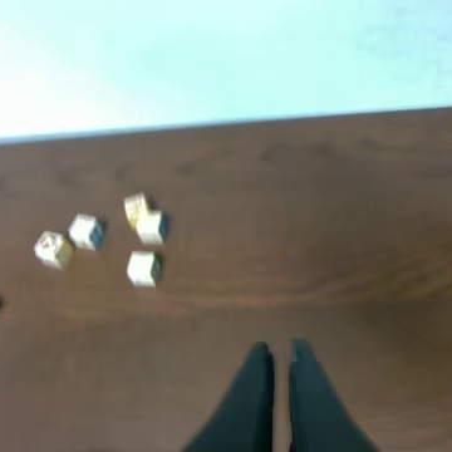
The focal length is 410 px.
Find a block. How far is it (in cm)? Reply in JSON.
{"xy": [54, 246], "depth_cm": 54.3}
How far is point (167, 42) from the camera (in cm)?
57.5
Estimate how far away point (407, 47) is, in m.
0.60
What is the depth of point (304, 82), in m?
0.64
